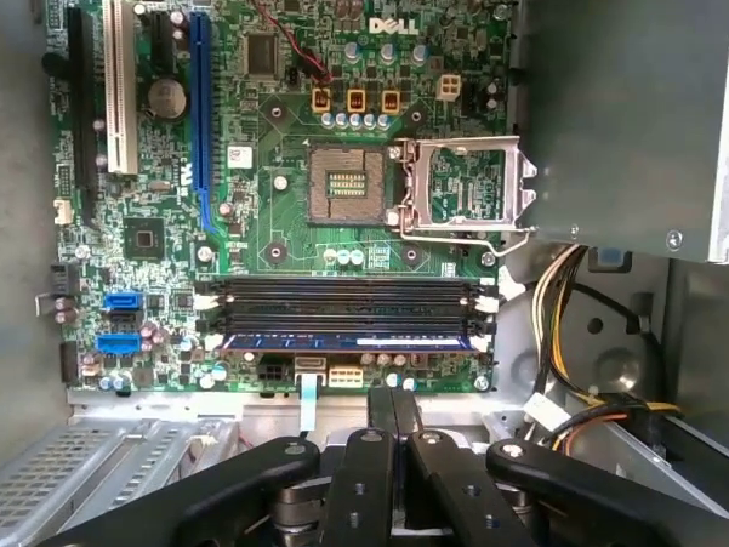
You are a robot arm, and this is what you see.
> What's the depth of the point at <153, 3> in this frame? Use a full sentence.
Measured from the camera, the point at <153, 3> is 24.1 cm away.
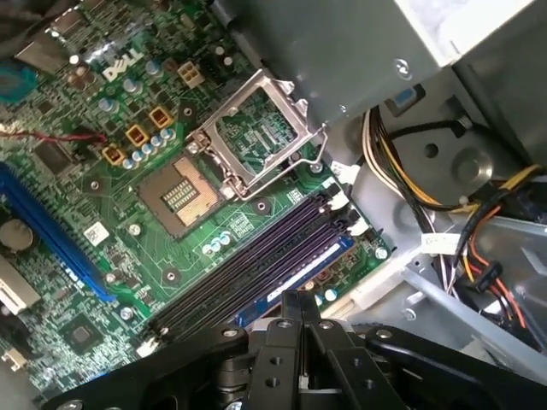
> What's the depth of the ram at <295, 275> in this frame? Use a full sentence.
Measured from the camera, the ram at <295, 275> is 20.2 cm away.
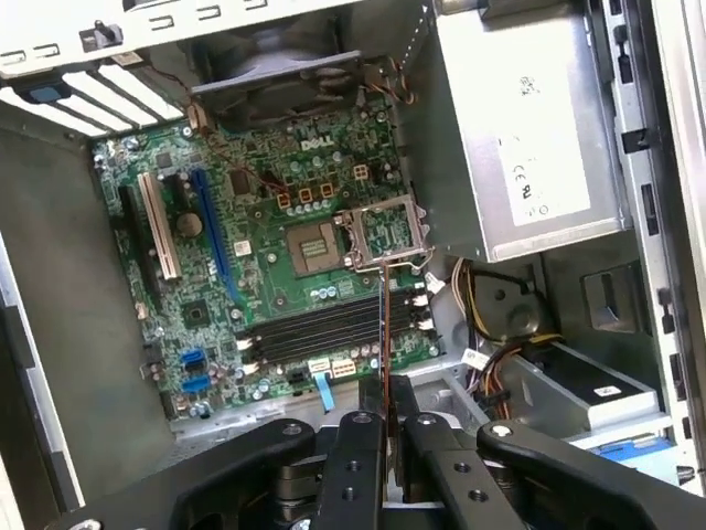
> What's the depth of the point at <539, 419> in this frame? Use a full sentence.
Measured from the camera, the point at <539, 419> is 31.3 cm away.
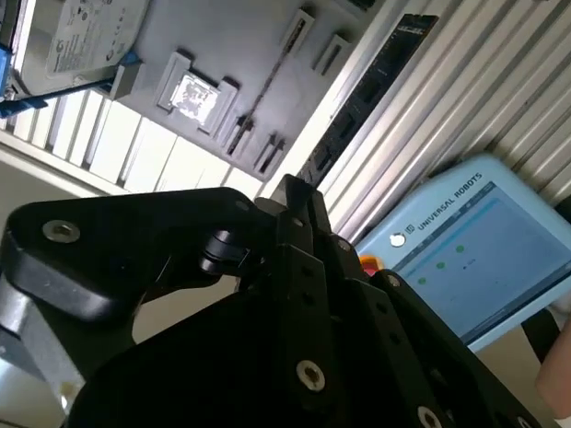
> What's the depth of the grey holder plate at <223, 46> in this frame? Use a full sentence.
Measured from the camera, the grey holder plate at <223, 46> is 32.5 cm away.
